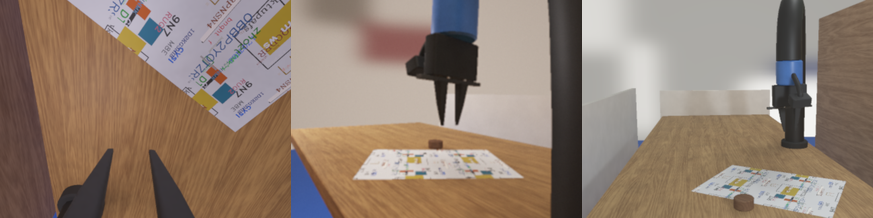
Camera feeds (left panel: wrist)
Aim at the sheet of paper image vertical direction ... Up.
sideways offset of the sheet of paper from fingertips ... 8.0 cm right.
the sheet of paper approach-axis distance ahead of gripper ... 9.4 cm.
